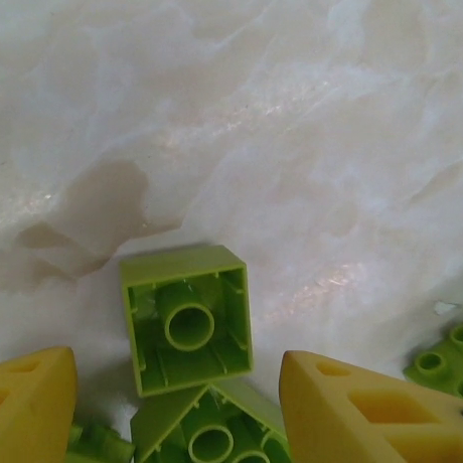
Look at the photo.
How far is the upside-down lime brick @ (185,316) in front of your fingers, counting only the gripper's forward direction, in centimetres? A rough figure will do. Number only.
2

